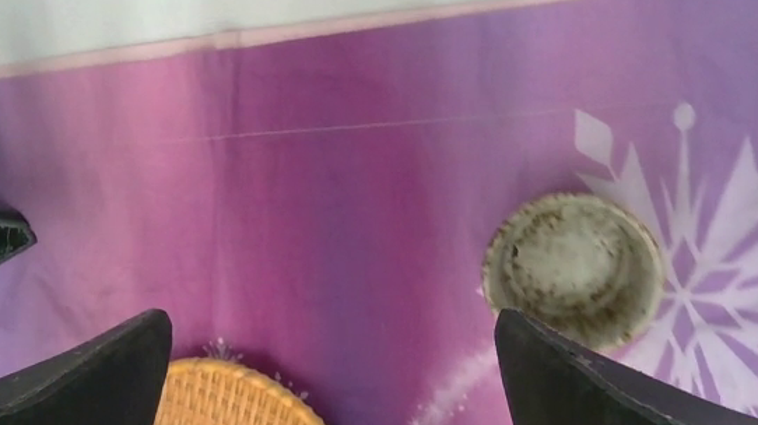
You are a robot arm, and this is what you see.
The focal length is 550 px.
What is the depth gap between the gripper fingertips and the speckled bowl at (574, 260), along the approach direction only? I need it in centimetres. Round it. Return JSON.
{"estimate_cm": 8}
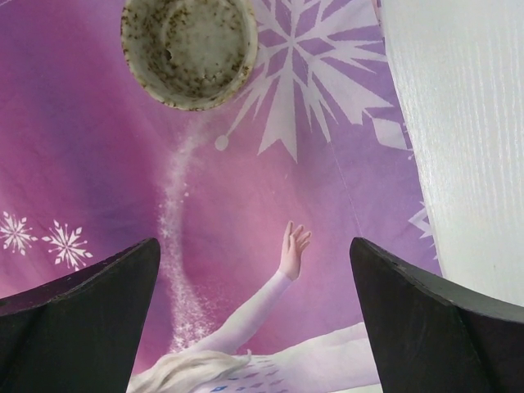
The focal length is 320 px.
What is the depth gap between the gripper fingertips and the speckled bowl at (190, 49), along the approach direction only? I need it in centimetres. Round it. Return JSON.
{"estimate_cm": 12}
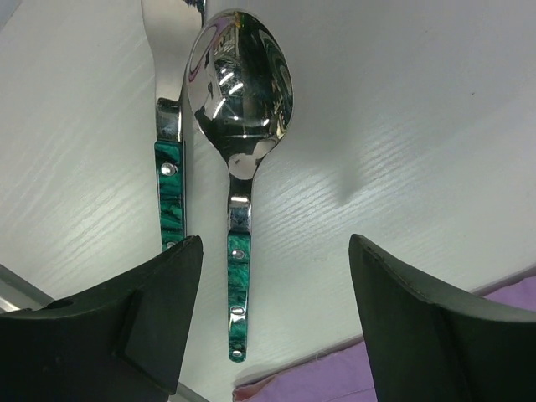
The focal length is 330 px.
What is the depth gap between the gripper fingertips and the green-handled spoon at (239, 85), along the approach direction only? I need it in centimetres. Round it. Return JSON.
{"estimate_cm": 2}
